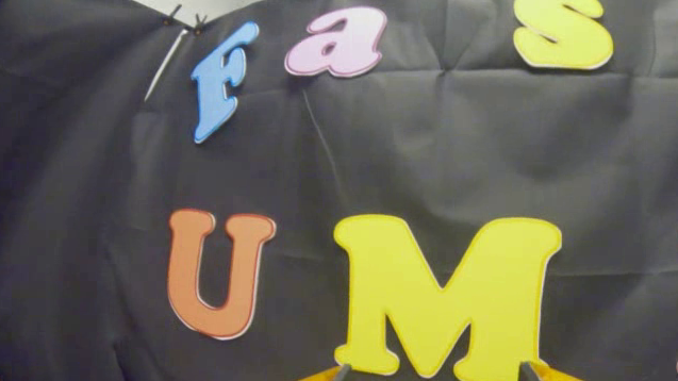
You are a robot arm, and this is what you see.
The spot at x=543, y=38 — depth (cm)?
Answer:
Estimated at 46.3 cm.
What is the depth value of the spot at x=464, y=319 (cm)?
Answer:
Close to 42.5 cm.
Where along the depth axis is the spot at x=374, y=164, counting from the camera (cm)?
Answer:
Approximately 54.4 cm.
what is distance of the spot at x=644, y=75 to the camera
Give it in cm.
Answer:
Looks like 36.5 cm.
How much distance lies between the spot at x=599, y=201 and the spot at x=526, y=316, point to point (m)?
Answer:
0.216 m or so.
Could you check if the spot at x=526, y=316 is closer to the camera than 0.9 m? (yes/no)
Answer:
Yes.
